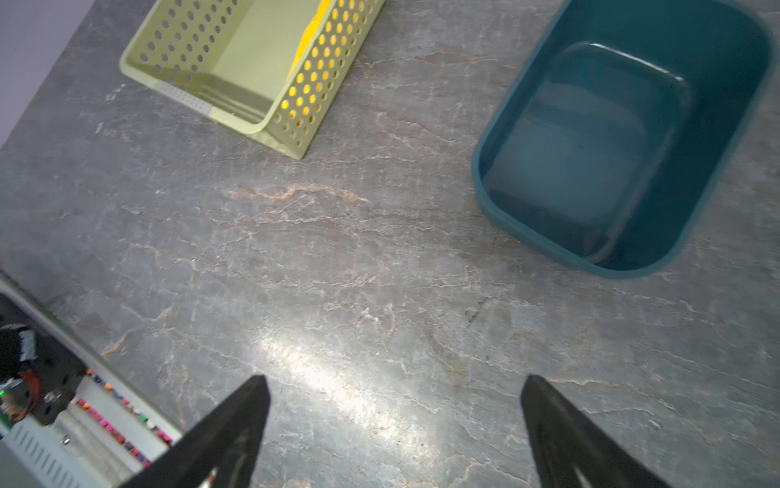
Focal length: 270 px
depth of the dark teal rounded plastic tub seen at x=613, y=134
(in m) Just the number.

0.277

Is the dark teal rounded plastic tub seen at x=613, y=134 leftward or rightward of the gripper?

right

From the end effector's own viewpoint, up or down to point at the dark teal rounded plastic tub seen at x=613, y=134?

up

